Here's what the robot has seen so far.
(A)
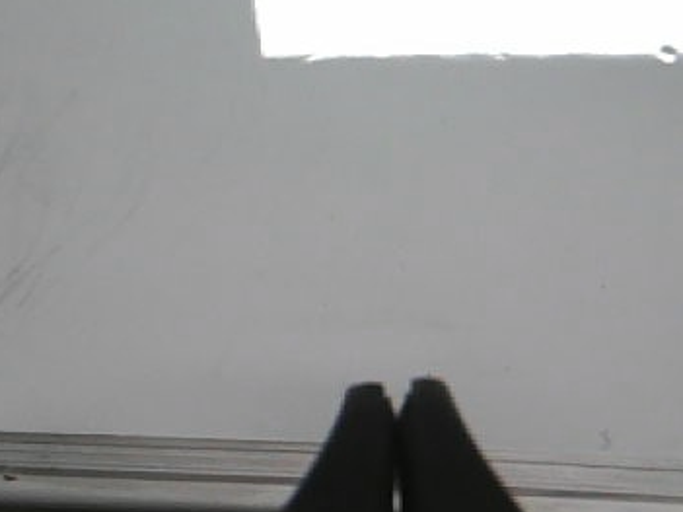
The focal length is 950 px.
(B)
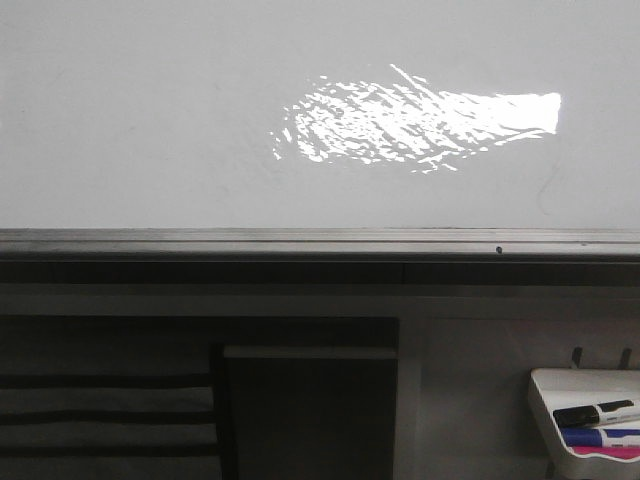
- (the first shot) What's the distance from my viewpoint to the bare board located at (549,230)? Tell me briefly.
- About 27.3 cm from the camera.
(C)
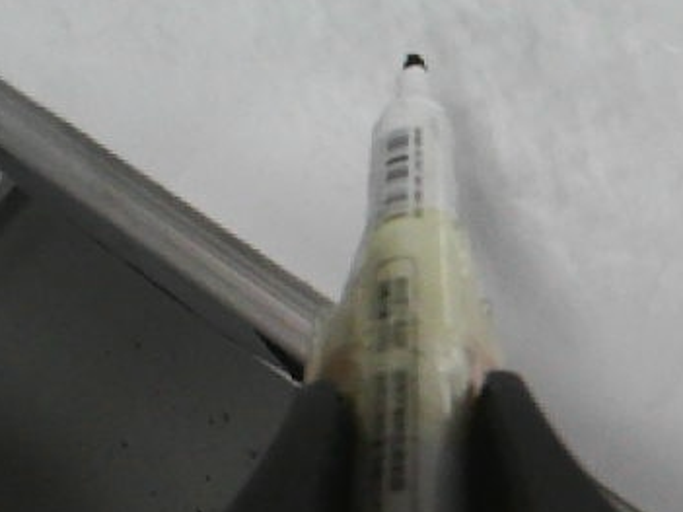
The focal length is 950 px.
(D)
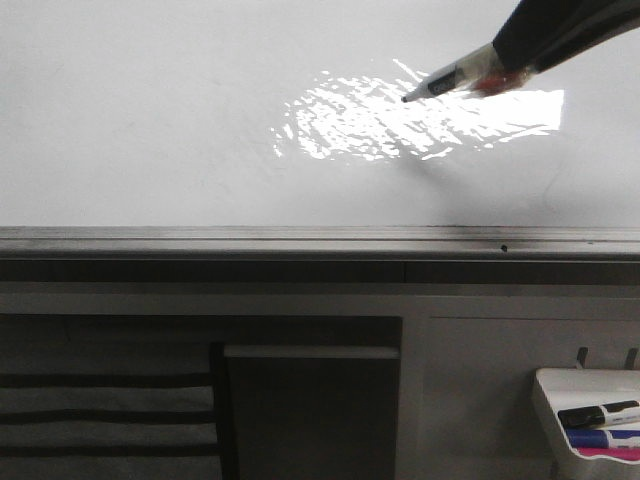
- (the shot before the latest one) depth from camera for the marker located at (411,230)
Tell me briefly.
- 13.0 cm, roughly.
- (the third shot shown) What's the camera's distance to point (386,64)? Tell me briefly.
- 22.2 cm, roughly.
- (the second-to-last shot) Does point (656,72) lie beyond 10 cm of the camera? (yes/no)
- Yes
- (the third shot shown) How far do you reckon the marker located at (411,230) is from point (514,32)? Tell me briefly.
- Best guess: 8.9 cm.
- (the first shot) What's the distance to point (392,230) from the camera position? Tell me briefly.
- Close to 27.8 cm.
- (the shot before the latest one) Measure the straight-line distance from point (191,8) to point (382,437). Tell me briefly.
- Best guess: 17.2 cm.
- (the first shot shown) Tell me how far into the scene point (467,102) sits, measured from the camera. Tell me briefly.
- That's 28.5 cm.
